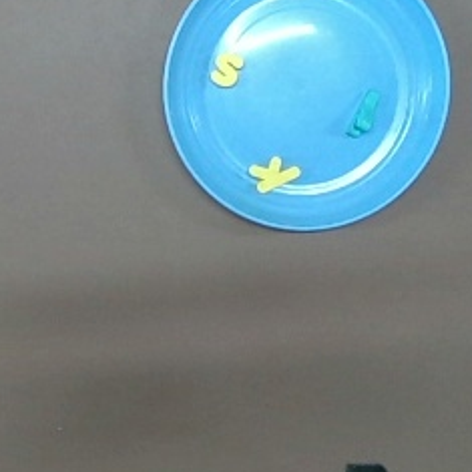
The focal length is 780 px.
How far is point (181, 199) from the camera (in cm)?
57.0
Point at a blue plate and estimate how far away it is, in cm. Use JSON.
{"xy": [312, 29], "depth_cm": 54.9}
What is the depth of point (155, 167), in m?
0.568
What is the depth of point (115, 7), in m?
0.557
